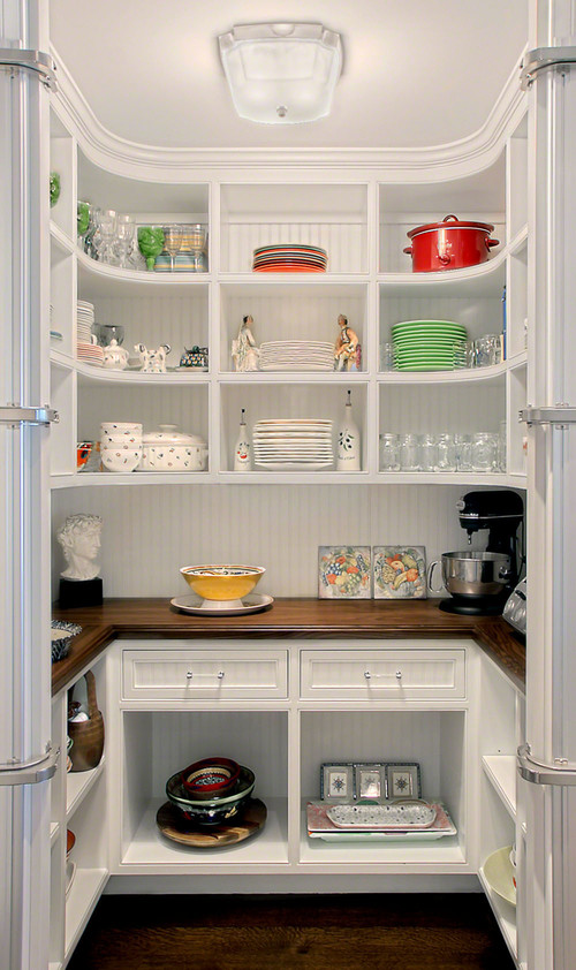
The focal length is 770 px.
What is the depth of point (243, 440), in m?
2.857
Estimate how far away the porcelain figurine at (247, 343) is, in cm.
285.5
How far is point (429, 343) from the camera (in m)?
2.762
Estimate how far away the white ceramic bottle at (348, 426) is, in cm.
284.0
